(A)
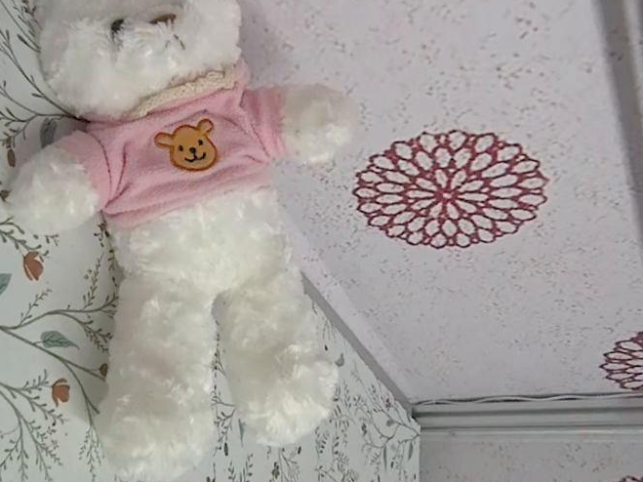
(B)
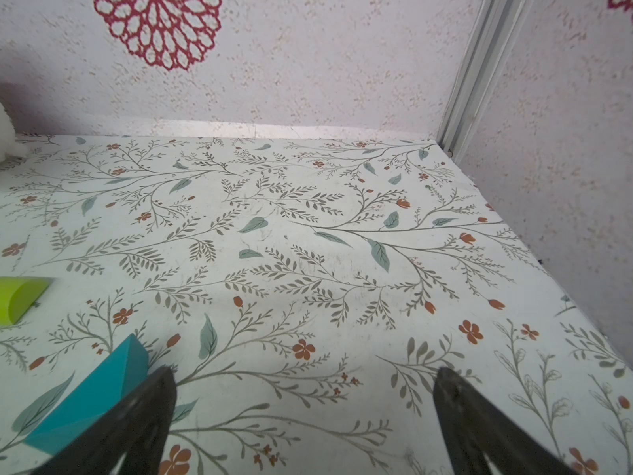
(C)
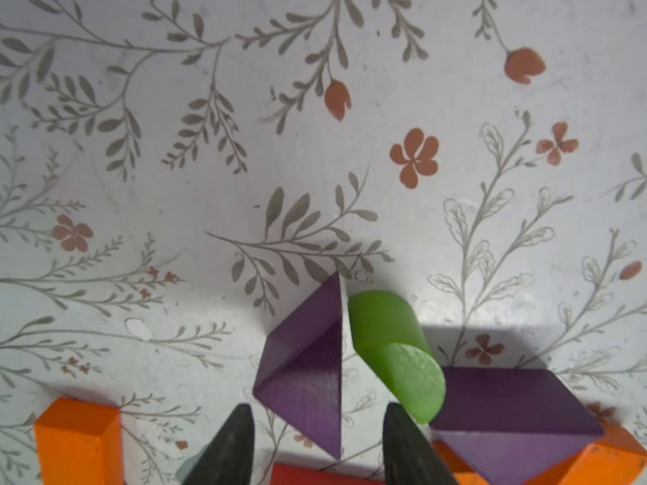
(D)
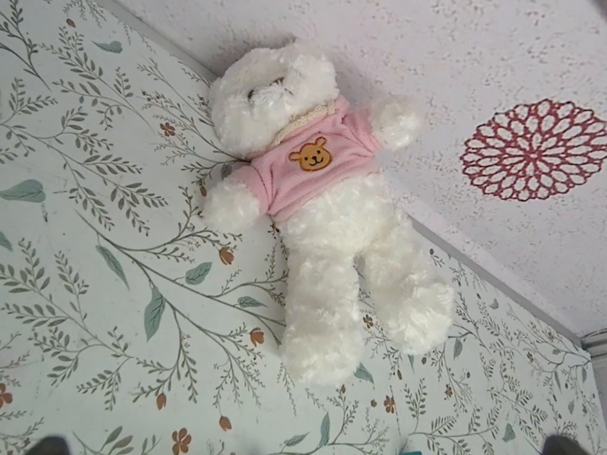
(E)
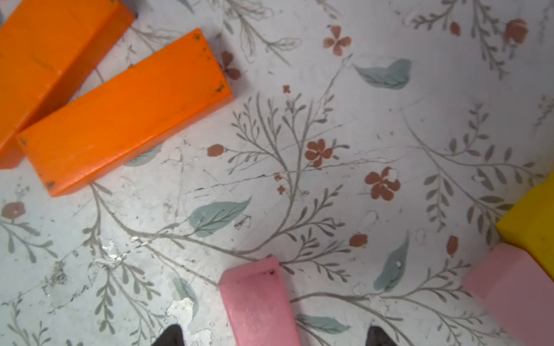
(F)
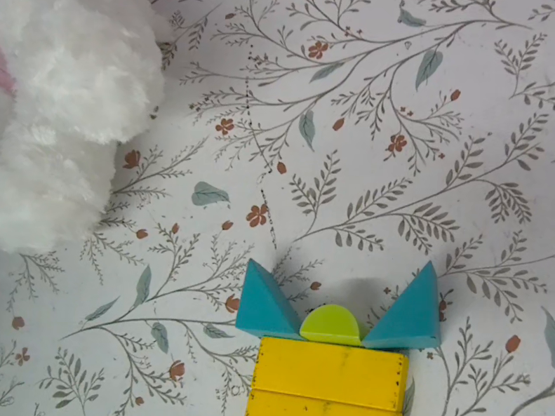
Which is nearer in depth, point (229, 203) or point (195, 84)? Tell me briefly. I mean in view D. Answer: Point (229, 203) is in front.
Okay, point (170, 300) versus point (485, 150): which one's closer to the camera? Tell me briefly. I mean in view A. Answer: It's point (170, 300).
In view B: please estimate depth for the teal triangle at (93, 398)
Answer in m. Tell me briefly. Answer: 0.133m from the camera.
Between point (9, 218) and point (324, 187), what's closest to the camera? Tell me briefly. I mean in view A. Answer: It looks like point (9, 218) is nearer.
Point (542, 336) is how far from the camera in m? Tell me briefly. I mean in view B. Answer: About 0.211m.
